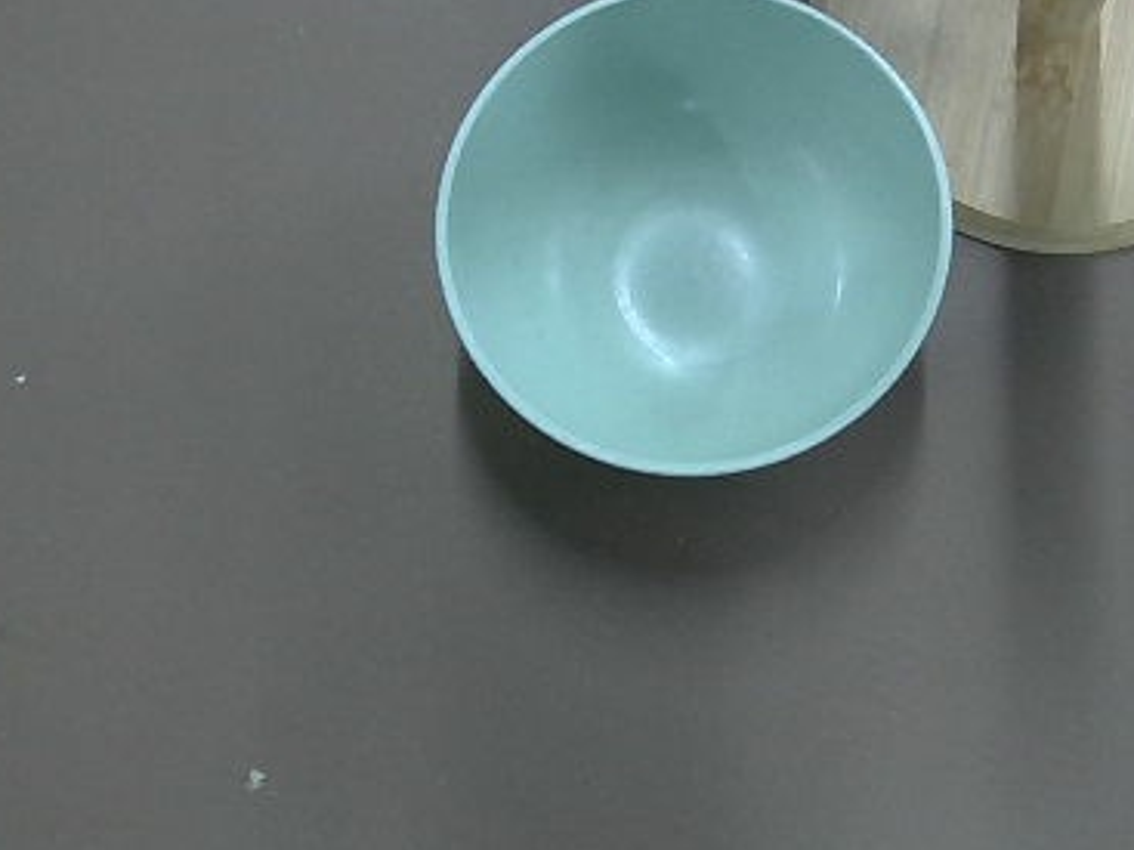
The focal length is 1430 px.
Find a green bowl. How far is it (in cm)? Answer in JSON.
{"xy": [696, 224], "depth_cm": 41.9}
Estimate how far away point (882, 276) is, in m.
0.391
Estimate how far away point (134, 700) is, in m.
0.404
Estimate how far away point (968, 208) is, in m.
0.419
